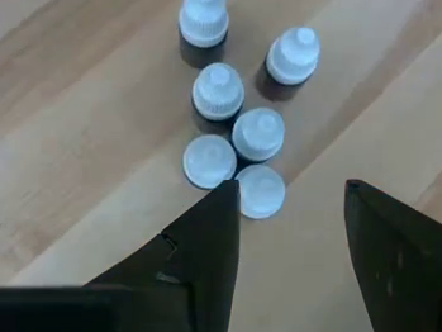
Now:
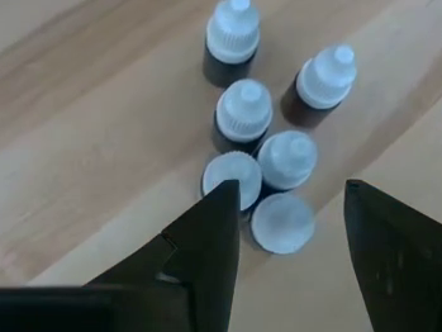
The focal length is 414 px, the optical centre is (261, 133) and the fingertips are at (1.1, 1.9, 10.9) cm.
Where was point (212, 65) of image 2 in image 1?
[187, 48]
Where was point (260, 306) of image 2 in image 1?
[242, 267]
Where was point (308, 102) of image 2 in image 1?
[278, 78]
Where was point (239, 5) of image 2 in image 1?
out of view
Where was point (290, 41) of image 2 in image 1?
[261, 19]
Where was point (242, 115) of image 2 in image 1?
[215, 97]
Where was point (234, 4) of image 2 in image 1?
out of view
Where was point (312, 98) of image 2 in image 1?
[281, 75]
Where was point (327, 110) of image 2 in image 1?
[297, 85]
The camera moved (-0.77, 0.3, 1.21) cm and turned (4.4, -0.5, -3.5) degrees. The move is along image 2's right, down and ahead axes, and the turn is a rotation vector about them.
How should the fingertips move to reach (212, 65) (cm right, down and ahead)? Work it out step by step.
In image 1: (187, 48)
Lens distortion: small
Without the rotation = (187, 48) rotated by (-4.4, 0.5, 3.5) degrees = (196, 77)
Parallax in x = 196 - 212 = -16 px
Pixels from centre = 196 - 261 = -65 px
Depth = (focal length * move right - pixels from centre * move ahead) / parallax = (414 * (-0.77) - (-65) * 1.21) / (-16) = (-318.78 - (-78.65)) / (-16) = -240.13 / (-16) = 15.0 cm
Right of the camera = (x - centre x) * depth / focal length = (212 - 261) * 15.0 / 414 = -1.8 cm
Down from the camera = (y - centre y) * depth / focal length = (65 - 133) * 15.0 / 414 = -2.5 cm
Offset = (right, down, depth) - fingertips = (-1.8, -2.5, 15.0) - (1.1, 1.9, 10.9) = (-2.9, -4.4, 4.1) cm
Between the fingers? no
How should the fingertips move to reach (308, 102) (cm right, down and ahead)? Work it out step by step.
In image 1: (278, 78)
Lens distortion: small
Without the rotation = (278, 78) rotated by (-4.4, 0.5, 3.5) degrees = (284, 111)
Parallax in x = 284 - 308 = -24 px
Pixels from centre = 284 - 261 = 23 px
Depth = (focal length * move right - pixels from centre * move ahead) / parallax = (414 * (-0.77) - 23 * 1.21) / (-24) = (-318.78 - 27.83) / (-24) = -346.61 / (-24) = 14.4 cm
Right of the camera = (x - centre x) * depth / focal length = (308 - 261) * 14.4 / 414 = 1.6 cm
Down from the camera = (y - centre y) * depth / focal length = (102 - 133) * 14.4 / 414 = -1.1 cm
Offset = (right, down, depth) - fingertips = (1.6, -1.1, 14.4) - (1.1, 1.9, 10.9) = (0.5, -3.0, 3.5) cm
Between the fingers? no
